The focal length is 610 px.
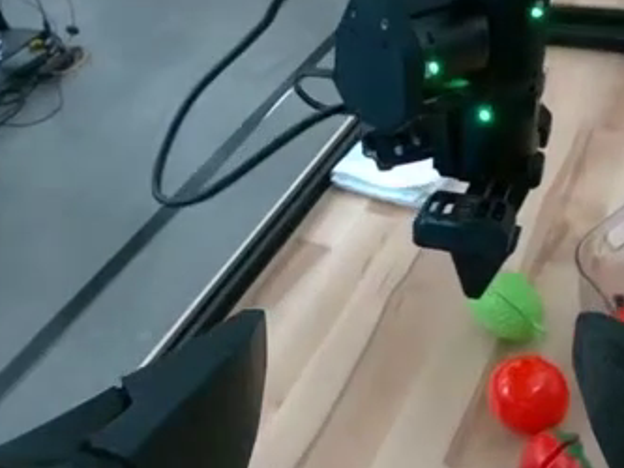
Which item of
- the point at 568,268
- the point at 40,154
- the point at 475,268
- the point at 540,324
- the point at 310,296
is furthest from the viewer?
the point at 40,154

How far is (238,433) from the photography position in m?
0.09

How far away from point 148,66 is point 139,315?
1472mm

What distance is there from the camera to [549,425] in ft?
1.27

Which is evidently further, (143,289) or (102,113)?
(102,113)

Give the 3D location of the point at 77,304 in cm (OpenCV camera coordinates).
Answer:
(-68.9, 20.9, 186.7)

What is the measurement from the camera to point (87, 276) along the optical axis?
76.48 inches

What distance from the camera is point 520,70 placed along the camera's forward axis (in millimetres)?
330

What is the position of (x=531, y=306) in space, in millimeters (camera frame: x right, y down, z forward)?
(162, 53, 434)

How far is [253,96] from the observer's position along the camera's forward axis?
248.9 cm

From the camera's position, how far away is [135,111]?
2.58 m

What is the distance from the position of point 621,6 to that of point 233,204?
144.8cm

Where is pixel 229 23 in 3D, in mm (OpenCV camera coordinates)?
(-391, -1019, 2969)

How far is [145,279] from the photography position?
1870mm

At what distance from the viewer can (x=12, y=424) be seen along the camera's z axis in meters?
1.61

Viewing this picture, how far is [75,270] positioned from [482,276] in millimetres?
1791

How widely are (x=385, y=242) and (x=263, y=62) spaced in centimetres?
225.7

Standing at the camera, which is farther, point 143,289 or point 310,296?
point 143,289

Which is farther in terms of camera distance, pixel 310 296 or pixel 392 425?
pixel 310 296

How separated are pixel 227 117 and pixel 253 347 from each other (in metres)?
2.40

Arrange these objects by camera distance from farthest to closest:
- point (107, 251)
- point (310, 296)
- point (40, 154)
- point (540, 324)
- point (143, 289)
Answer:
point (40, 154) > point (107, 251) > point (143, 289) > point (310, 296) > point (540, 324)

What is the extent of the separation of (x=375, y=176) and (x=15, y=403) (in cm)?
142.7

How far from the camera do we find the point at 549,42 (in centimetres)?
73.0
